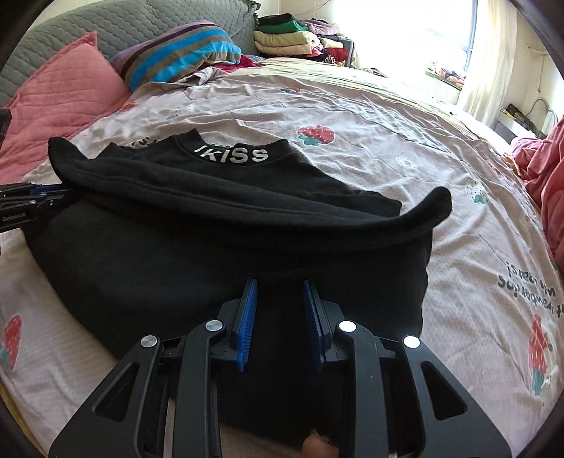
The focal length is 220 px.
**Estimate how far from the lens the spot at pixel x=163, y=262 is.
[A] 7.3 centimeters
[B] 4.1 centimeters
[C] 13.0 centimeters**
[C] 13.0 centimeters

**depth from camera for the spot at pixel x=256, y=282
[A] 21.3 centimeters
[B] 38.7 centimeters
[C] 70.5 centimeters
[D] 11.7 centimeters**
[D] 11.7 centimeters

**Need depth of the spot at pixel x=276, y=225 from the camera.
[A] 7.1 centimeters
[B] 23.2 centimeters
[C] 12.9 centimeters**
[C] 12.9 centimeters

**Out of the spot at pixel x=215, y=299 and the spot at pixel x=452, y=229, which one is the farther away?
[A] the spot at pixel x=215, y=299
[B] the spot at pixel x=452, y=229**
[B] the spot at pixel x=452, y=229

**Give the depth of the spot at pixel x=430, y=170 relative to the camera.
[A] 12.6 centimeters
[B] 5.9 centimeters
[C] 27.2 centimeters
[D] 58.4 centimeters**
[C] 27.2 centimeters

